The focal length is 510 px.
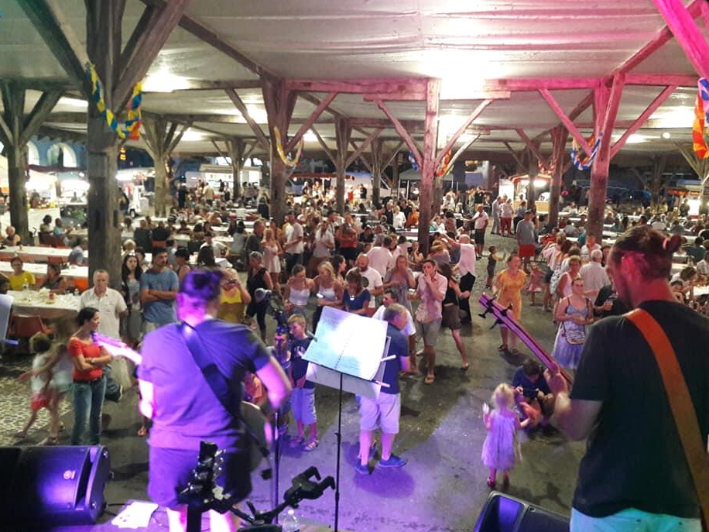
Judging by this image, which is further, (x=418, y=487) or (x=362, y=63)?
(x=362, y=63)

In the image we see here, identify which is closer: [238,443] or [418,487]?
[238,443]

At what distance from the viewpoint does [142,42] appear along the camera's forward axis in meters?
4.93

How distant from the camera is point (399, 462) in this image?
4.13m

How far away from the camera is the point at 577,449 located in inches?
177

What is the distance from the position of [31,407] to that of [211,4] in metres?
4.53

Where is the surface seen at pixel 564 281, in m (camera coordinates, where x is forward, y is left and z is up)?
(6.69, -2.76, -0.20)

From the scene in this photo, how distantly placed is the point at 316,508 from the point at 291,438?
3.17ft

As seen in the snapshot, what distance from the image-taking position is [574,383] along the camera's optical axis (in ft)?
5.23

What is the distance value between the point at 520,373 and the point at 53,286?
632cm

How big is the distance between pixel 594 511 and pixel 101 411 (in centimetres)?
413

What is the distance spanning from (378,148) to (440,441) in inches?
746

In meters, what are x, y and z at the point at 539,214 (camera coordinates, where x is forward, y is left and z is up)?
(21.07, -7.69, 2.12)

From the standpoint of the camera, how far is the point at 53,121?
15679 mm

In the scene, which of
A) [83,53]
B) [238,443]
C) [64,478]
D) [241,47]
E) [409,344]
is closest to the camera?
[238,443]

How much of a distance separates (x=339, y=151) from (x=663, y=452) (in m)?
15.5

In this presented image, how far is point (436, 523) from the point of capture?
3.44 m

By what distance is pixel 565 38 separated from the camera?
6.55 m

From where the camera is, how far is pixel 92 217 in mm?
5039

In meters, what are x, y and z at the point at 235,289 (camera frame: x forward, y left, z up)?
(5.54, 1.30, -0.25)

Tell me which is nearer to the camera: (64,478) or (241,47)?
(64,478)

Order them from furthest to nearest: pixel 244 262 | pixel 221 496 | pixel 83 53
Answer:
pixel 244 262 → pixel 83 53 → pixel 221 496

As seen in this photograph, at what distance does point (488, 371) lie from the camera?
6255 millimetres
